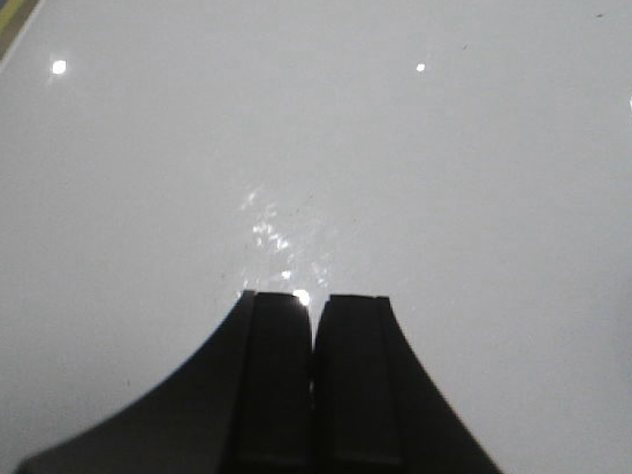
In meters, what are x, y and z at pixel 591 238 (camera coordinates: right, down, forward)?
(0.211, 0.001, 0.437)

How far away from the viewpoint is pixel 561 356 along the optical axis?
38.0cm

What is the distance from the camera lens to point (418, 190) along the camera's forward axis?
470 millimetres

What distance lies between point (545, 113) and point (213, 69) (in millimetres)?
327

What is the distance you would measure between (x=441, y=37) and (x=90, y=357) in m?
0.464

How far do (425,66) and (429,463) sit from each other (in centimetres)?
54.7

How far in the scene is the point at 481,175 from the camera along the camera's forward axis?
47.8 centimetres

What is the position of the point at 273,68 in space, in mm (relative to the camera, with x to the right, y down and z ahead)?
(-44, -173, 572)

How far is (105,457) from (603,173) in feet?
1.630

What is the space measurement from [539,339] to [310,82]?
323 mm

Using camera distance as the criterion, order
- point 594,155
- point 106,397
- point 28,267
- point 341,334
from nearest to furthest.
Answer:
point 341,334
point 106,397
point 28,267
point 594,155

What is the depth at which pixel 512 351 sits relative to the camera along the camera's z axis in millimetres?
383

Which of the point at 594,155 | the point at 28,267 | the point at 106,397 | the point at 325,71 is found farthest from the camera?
the point at 325,71

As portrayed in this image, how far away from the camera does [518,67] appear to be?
56.7cm

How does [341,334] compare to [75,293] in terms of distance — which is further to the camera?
[75,293]

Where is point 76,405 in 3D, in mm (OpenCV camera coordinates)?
(-151, 106, 364)

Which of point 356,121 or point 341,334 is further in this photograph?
point 356,121

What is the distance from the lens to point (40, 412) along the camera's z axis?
0.362 metres

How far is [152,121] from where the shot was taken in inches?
20.72

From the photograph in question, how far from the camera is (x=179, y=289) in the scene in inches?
16.32

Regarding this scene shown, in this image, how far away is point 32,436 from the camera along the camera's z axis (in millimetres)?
353

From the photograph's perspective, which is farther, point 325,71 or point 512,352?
point 325,71

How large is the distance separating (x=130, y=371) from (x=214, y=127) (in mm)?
239
